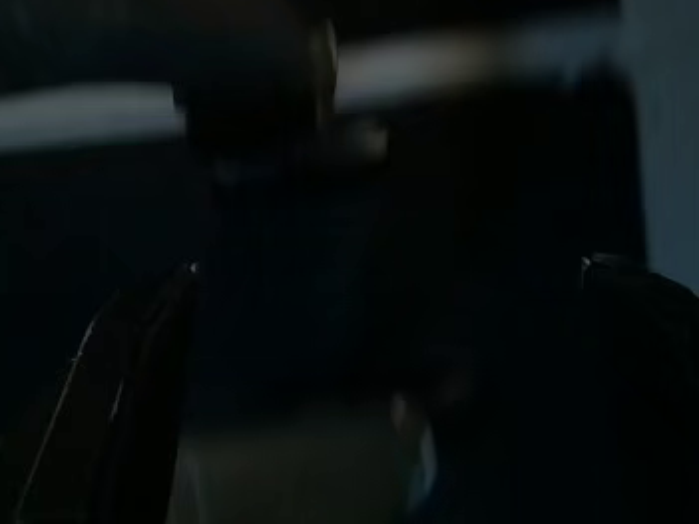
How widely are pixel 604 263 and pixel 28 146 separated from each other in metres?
0.772

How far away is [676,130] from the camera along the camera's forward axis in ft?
2.212

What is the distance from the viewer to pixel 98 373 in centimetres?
8.4

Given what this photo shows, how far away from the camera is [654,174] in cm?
67.3

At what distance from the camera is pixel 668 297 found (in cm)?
9.6

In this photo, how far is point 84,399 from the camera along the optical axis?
8.1cm

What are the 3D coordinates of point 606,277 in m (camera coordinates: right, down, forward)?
(0.033, 0.002, 0.105)

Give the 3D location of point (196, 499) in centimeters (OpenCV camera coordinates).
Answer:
(-4.3, 6.5, 23.2)

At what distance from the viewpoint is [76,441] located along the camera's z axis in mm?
76

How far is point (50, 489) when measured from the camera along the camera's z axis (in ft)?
0.238

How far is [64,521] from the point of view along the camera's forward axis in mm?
70

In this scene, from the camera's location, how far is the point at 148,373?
8.5 cm

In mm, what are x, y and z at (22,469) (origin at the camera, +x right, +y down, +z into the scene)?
(-30, 19, 75)
